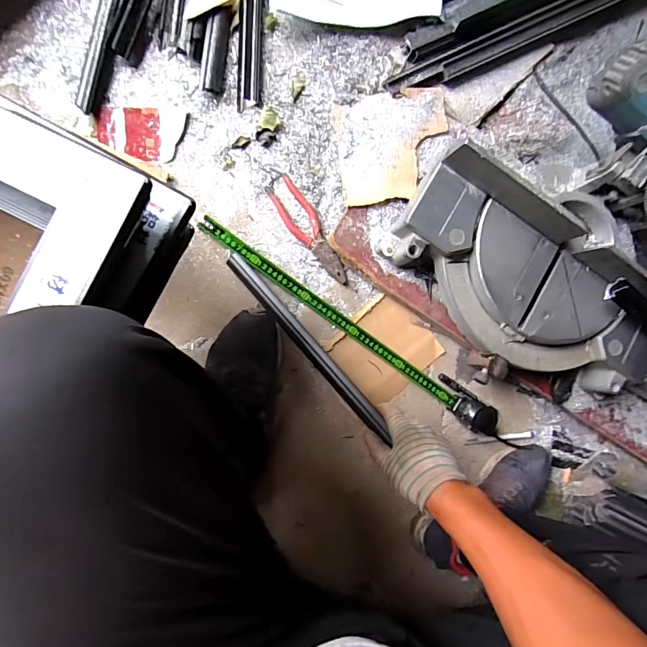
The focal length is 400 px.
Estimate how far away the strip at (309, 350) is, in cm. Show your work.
Edge pixels: (228, 254), (392, 441)
Actual size across the view ~ 36.6 cm
Size in the image = sqrt((392 - 228)**2 + (441 - 254)**2) = 249 px
Depth = focal length * actual size / size in the image = 400 * 36.6 / 249 = 58.8 cm
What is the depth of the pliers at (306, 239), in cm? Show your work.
Edge pixels: (269, 185), (348, 283)
Actual size across the view ~ 20.3 cm
Size in the image = sqrt((348 - 269)**2 + (283 - 185)**2) = 126 px
Depth = focal length * actual size / size in the image = 400 * 20.3 / 126 = 64.4 cm
